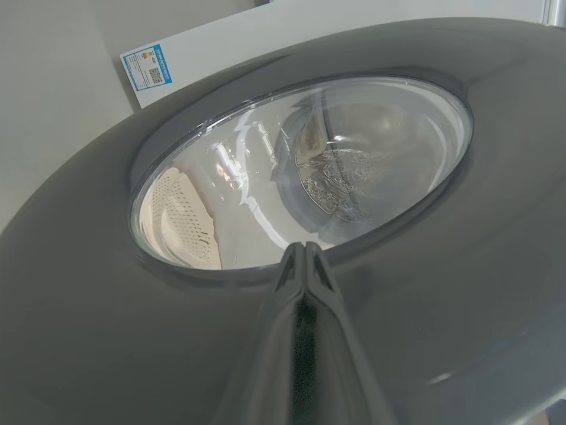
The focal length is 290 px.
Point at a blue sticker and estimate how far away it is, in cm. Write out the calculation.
Location: (147, 66)
Edge pixels: (140, 50), (152, 87)
Size in the image = √((152 - 140)² + (87 - 50)²) = 39 px
Real size ≈ 7.3 cm
Depth = focal length · real size / size in the image = 290 · 7.3 / 39 = 54.3 cm
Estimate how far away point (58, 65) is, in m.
0.436
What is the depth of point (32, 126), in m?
0.410
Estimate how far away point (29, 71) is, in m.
0.406
